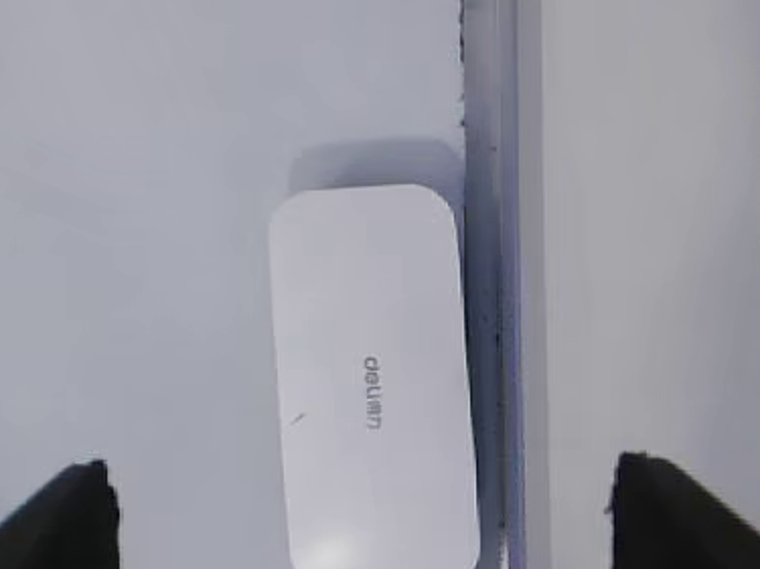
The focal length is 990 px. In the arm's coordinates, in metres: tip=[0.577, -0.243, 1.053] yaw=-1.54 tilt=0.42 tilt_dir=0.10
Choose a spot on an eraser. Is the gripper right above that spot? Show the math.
Eraser: pixel (373, 391)
Going straight down, the gripper lands at: (368, 387)
Error right in the image ≈ 0.002 m
Error up in the image ≈ -0.001 m
Image right, in the arm's axes = (cos(yaw), sin(yaw)) = (cos(-1.54), sin(-1.54)) = (0.031, -1.000)
Image up, in the arm's axes = (-sin(yaw), cos(yaw)) = (1.000, 0.031)
Move = error right · image right + error up · image up = 0.002 · (0.031, -1.000) + (-0.001) · (1.000, 0.031) = (-0.001, -0.002) m
Goal = tip + move = (0.577, -0.243) + (-0.001, -0.002) = (0.576, -0.245) m
Length of the move = √((-0.001)² + (-0.002)²) = 0.002 m
Lined up (within 0.02 m)? 0.002 < 0.02, so yes
